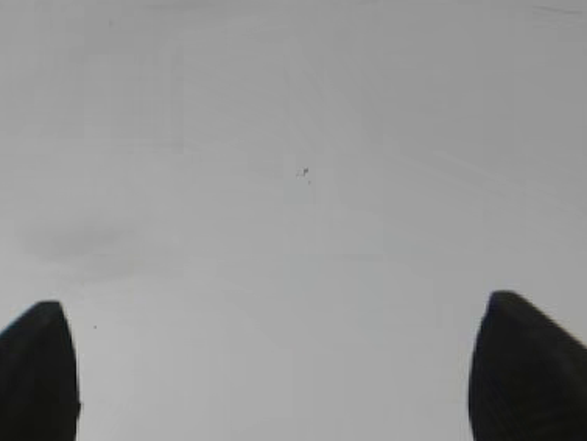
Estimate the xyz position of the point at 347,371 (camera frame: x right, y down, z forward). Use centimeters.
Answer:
(2.3, 6.3, 31.9)

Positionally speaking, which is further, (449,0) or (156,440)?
(449,0)

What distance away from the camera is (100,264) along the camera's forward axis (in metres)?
0.34

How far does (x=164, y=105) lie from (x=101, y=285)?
0.10 m

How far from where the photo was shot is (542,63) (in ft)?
1.33

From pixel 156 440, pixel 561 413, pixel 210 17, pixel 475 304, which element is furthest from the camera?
pixel 210 17

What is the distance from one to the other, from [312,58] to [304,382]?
0.17 m

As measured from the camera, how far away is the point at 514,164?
37.3 centimetres

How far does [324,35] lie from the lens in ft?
1.32

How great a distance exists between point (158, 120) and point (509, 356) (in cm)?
28.9

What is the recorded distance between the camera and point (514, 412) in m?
0.11

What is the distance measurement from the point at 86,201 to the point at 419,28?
0.20m

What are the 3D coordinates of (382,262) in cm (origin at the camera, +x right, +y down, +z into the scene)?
(4.0, 1.9, 34.3)

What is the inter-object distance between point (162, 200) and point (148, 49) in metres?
0.09

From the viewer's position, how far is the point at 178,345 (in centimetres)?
32.0

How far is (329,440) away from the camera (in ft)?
1.00

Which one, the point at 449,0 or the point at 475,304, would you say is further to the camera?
the point at 449,0

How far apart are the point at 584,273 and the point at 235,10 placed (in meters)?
0.22

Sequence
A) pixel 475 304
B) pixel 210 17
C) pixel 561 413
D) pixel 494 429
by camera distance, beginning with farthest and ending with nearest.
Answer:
pixel 210 17, pixel 475 304, pixel 494 429, pixel 561 413

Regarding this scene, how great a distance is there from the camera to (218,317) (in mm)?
327

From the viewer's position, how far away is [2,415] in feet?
0.29

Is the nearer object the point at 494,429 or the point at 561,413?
the point at 561,413

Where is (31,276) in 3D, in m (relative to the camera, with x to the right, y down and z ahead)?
(-0.113, 0.024, 0.330)
